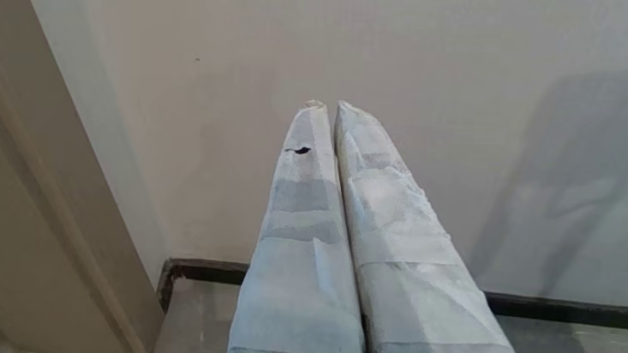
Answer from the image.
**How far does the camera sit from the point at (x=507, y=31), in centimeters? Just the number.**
49.7

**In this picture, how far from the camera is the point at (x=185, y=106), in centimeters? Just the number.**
61.7

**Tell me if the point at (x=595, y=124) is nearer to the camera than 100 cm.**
Yes

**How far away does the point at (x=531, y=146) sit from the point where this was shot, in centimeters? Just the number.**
60.5

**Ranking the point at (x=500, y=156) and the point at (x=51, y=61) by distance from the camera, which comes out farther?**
point at (x=500, y=156)

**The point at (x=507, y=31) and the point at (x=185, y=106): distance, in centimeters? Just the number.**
34.1

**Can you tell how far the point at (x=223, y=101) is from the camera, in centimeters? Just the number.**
60.4

